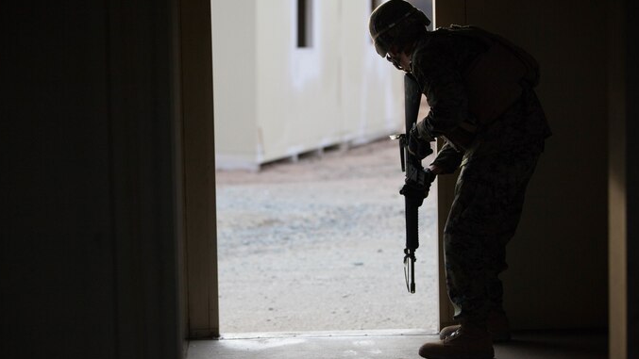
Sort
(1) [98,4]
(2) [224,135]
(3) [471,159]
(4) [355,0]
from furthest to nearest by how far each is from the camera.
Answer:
1. (4) [355,0]
2. (2) [224,135]
3. (3) [471,159]
4. (1) [98,4]

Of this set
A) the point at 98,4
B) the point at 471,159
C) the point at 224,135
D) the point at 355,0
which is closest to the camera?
the point at 98,4

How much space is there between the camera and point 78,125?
3.23 meters

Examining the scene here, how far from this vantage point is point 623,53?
10.3 ft

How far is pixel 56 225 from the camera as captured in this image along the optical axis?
326 centimetres

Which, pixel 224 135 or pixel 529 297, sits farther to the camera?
pixel 224 135

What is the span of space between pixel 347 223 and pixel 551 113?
5.40m

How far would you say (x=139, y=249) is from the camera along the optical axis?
3.27 metres

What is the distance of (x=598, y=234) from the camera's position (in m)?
4.97

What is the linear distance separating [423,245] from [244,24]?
6119 millimetres

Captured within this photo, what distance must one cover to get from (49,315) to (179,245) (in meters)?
0.50

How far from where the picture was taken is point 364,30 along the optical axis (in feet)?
60.8

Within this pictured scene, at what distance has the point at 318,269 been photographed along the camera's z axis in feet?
25.8

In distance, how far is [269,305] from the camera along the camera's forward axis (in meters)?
6.51

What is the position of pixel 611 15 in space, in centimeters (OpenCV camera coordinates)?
(98, -55, 326)

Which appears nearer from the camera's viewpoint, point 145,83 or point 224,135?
point 145,83

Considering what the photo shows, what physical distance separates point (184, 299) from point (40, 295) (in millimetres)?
1638

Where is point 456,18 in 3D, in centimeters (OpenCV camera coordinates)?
(68, -80, 484)

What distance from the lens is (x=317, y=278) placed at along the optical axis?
749 centimetres

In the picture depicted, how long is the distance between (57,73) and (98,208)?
1.54 ft

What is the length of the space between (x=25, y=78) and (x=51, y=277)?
673 millimetres

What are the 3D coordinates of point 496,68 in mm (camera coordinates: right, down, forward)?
(767, -484, 4225)
